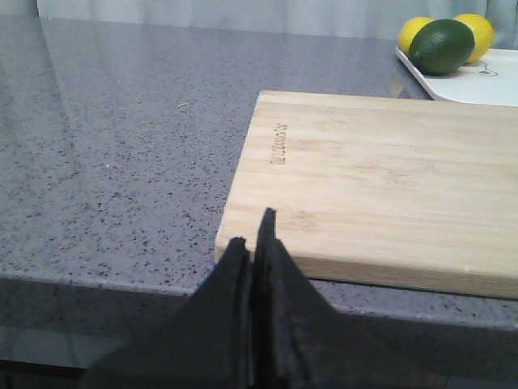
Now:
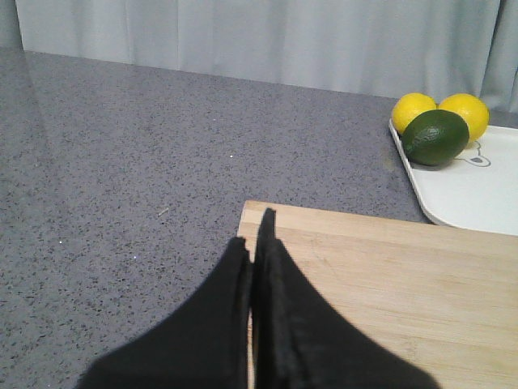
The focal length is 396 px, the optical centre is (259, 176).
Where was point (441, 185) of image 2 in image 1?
[451, 87]
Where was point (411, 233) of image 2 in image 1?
[425, 106]
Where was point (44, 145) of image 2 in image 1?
[64, 70]
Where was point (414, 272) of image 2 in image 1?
[430, 127]
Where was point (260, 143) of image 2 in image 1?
[270, 67]
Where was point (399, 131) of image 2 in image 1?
[406, 49]
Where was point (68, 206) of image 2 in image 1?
[90, 103]
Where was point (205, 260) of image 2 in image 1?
[226, 132]
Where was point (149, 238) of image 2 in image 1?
[170, 120]
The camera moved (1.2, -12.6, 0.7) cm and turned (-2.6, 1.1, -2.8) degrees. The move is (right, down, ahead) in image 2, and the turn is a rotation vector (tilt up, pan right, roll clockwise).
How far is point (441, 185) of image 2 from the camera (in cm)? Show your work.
Match in image 1: (451, 87)
Lens distortion: small
Corrected for the turn = (451, 87) rotated by (2.6, -1.1, 2.8) degrees = (448, 78)
Parallax in y = 78 - 185 = -107 px
Pixels from centre = 78 - 176 = -98 px
Depth = (focal length * move down - pixels from centre * move ahead) / parallax = (396 * (-12.6) - (-98) * 0.7) / (-107) = (-4989.6 - (-68.6)) / (-107) = -4921 / (-107) = 46.0 cm
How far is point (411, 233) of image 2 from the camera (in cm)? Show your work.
Match in image 1: (425, 106)
Lens distortion: small
Corrected for the turn = (425, 106) rotated by (2.6, -1.1, 2.8) degrees = (421, 96)
Parallax in y = 96 - 233 = -137 px
Pixels from centre = 96 - 176 = -80 px
Depth = (focal length * move down - pixels from centre * move ahead) / parallax = (396 * (-12.6) - (-80) * 0.7) / (-137) = (-4989.6 - (-56)) / (-137) = -4933.6 / (-137) = 36.0 cm
